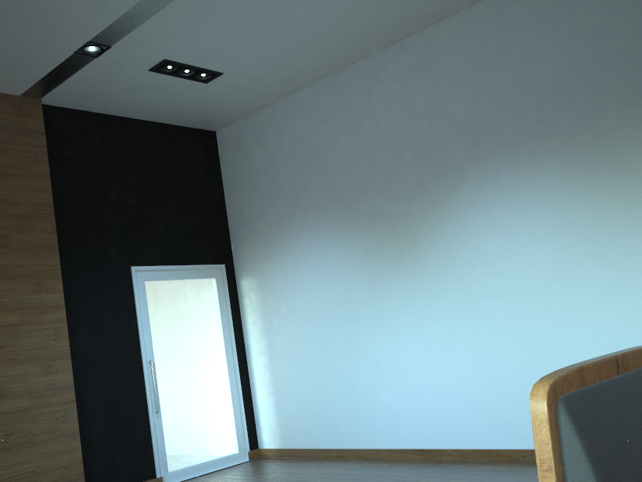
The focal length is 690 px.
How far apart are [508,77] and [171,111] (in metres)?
3.40

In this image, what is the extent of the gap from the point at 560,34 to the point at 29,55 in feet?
13.4

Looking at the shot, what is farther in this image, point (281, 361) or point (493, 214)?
point (281, 361)

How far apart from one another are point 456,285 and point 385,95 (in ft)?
6.14

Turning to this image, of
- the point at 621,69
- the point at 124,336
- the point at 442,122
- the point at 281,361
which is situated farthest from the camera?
the point at 281,361

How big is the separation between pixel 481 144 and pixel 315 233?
1963mm

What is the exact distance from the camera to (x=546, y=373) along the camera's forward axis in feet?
17.6

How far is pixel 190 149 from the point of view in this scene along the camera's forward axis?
25.2ft

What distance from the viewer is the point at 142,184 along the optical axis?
7109 mm

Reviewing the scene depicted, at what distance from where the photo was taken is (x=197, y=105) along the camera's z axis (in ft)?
23.3

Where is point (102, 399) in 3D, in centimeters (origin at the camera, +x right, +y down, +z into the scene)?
(-201, 146, 627)

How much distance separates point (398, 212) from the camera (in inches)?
248

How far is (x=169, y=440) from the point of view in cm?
672

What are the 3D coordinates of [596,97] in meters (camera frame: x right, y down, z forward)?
(2.00, -1.04, 5.15)

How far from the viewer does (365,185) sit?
656cm

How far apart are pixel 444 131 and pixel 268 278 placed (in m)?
2.54

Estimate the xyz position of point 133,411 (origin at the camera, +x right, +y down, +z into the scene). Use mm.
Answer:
(-1787, 1625, 6474)

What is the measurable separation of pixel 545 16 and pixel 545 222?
1.56m

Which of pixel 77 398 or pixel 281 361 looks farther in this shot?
pixel 281 361

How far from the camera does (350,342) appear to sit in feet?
21.8

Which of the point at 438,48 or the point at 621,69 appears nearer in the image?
the point at 621,69

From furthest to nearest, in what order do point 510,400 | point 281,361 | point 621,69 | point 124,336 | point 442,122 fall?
point 281,361 > point 124,336 > point 442,122 > point 510,400 > point 621,69

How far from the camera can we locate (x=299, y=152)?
7.13 m
